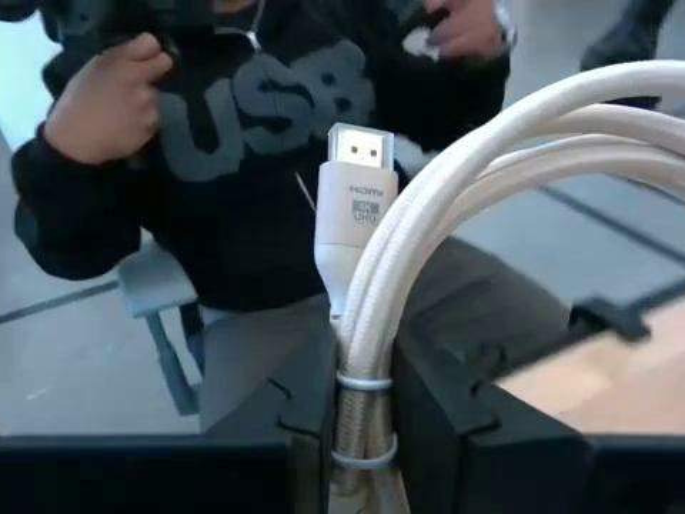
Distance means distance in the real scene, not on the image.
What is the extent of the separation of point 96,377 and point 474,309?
124.2 centimetres

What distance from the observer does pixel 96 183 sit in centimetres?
45.6

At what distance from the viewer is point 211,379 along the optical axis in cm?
61.3

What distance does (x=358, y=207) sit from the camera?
11.6 centimetres

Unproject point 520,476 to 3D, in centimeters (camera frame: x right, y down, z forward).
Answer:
(1.8, 2.2, 4.7)

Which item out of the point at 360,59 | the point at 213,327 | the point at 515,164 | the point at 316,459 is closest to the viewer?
the point at 316,459

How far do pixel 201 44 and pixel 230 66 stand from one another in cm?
3.9

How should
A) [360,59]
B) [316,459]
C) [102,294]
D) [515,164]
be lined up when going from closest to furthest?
[316,459], [515,164], [360,59], [102,294]

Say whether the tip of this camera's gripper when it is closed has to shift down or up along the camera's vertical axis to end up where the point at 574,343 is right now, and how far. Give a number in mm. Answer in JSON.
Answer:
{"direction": "down", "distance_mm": 60}

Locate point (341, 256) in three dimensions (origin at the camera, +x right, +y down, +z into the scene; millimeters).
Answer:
(0, 0, 111)

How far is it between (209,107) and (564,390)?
1.500ft

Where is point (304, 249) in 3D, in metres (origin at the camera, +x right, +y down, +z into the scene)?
(-0.051, -0.010, 0.609)

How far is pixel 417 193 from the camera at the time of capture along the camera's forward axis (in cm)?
9.9

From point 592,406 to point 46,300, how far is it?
1903 millimetres

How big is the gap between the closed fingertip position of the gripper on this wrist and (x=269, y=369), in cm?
49.8

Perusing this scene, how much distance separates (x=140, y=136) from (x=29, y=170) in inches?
4.55

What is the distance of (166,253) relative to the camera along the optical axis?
0.640m

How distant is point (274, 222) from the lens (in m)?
0.586

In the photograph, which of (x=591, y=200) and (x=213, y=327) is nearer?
(x=213, y=327)

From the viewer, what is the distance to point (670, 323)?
1.449ft

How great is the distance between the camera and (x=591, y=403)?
377 mm

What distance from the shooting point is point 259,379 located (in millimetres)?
573

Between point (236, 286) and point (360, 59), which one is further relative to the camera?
point (236, 286)

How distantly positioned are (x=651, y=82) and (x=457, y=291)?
0.562m

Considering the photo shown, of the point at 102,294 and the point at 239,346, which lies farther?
the point at 102,294

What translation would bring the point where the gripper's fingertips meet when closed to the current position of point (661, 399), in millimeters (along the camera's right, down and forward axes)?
(247, 92, 265)

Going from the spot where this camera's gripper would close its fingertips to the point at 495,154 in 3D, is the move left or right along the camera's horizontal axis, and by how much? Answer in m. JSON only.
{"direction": "right", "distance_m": 0.030}
